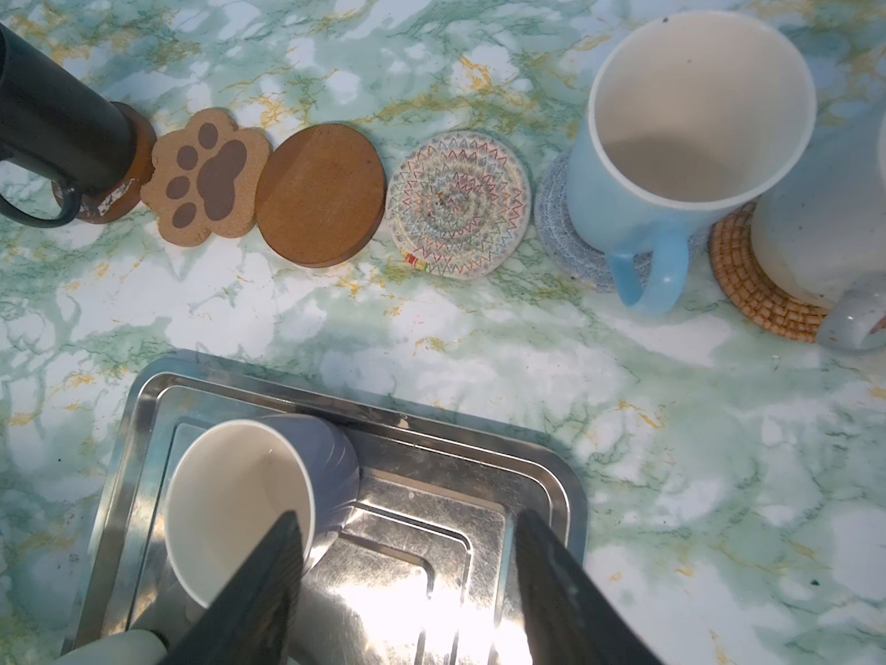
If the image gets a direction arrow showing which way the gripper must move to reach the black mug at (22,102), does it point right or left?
Left
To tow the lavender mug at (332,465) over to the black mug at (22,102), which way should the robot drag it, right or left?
Left
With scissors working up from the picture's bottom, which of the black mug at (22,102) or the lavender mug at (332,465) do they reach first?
The lavender mug
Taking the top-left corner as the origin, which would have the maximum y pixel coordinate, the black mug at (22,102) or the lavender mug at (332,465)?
The lavender mug
